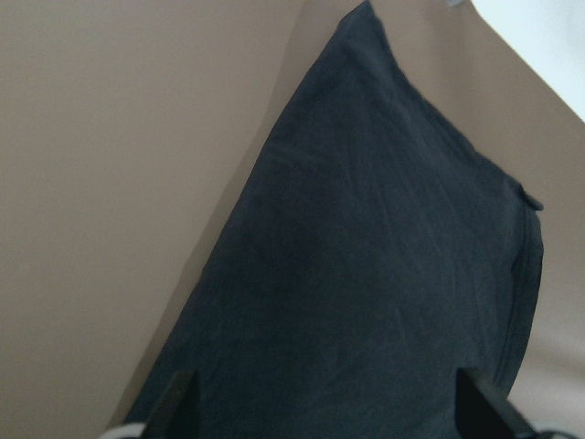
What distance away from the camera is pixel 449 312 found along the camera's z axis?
39.8 centimetres

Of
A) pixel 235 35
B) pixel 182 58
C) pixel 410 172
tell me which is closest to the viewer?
pixel 182 58

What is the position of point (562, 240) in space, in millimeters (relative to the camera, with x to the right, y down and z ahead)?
(342, 25, 538)

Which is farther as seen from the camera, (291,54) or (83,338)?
(291,54)

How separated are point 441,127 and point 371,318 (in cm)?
22.3

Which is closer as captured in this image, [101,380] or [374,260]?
[101,380]

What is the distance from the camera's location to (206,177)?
30.2 centimetres

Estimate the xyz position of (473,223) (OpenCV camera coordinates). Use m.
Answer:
(0.189, 0.002, 0.447)

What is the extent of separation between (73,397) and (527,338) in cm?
44.4

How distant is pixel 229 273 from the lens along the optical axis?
288mm

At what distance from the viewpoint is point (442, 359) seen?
0.381 metres

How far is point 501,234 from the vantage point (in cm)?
46.8

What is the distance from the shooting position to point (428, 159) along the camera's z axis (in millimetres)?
422

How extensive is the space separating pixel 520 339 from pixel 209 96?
1.323 ft

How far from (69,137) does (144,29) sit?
0.102 m

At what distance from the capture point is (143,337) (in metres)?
0.253

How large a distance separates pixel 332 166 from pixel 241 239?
0.108 m

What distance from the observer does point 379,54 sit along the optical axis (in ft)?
1.336

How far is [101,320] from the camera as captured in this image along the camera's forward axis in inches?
9.57

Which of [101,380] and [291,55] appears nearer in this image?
[101,380]

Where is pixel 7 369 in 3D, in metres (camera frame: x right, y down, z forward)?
(-0.145, 0.075, 0.215)

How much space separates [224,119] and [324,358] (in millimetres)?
194

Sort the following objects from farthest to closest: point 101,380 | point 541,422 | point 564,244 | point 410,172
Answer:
point 564,244 > point 541,422 > point 410,172 > point 101,380
